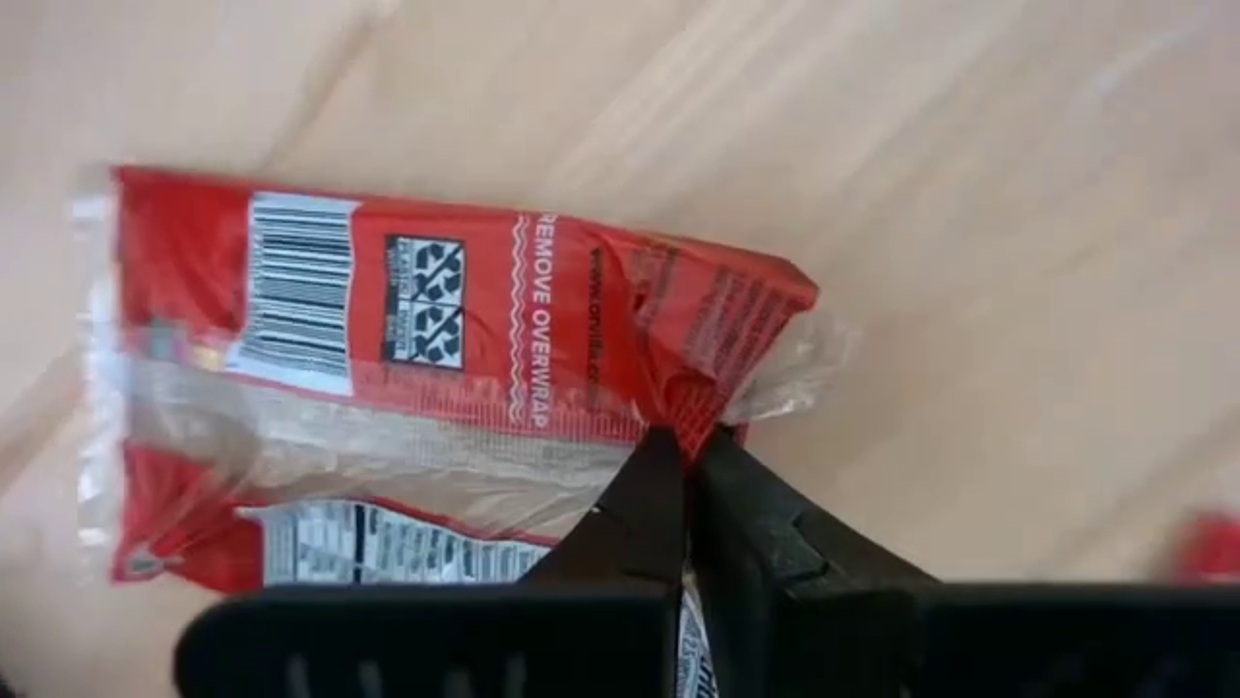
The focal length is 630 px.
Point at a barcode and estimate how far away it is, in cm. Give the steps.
Location: (291, 351)
Opposite edges: (289, 384), (311, 197)
Size in the image = √((311 - 289)² + (384 - 197)²) = 188 px
Real size ≈ 3.9 cm
Depth = focal length · real size / size in the image = 630 · 3.9 / 188 = 13.1 cm
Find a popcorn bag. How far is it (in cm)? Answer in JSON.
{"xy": [390, 367], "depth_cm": 12.3}
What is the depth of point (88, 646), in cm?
16.9
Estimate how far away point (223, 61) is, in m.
0.137
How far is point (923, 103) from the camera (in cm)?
12.5
